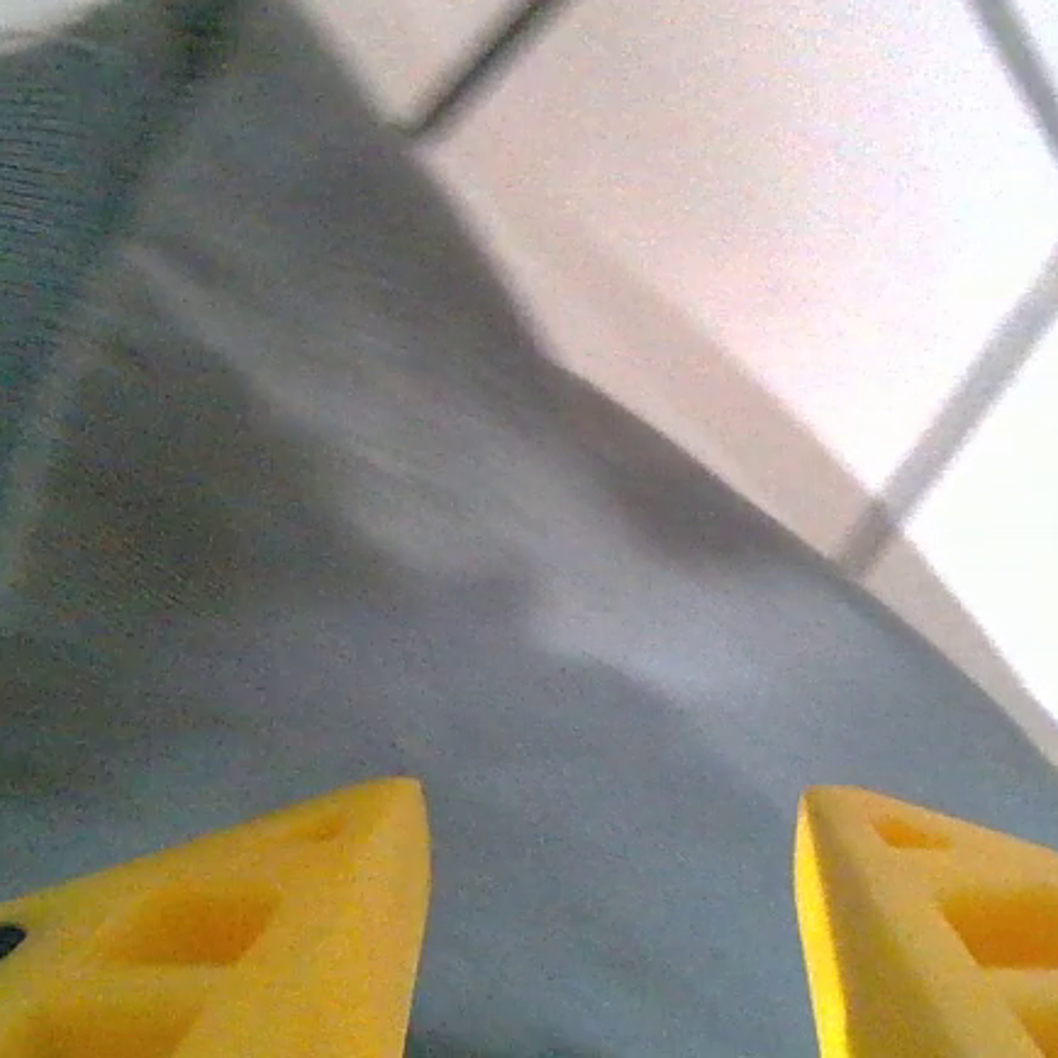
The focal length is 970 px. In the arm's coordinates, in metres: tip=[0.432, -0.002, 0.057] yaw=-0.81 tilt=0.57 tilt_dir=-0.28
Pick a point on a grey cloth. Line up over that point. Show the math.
Grey cloth: pixel (344, 544)
Where the gripper would land: (440, 665)
Offset right in the picture: about -0.012 m
Offset up in the picture: about 0.019 m
Picture right, in the arm's axes = (cos(yaw), sin(yaw)) = (cos(-0.81), sin(-0.81)) = (0.689, -0.724)
Picture up, in the arm's axes = (-sin(yaw), cos(yaw)) = (0.724, 0.689)
Move = offset right * picture right + offset up * picture up = -0.012 * (0.689, -0.724) + 0.019 * (0.724, 0.689) = (0.005, 0.022) m
Target = tip + move = (0.432, -0.002) + (0.005, 0.022) = (0.437, 0.020) m
Distance to move = sqrt(0.005^2 + 0.022^2) = 0.023 m
Already lined up (within 0.02 m)? 0.023 >= 0.02, so no
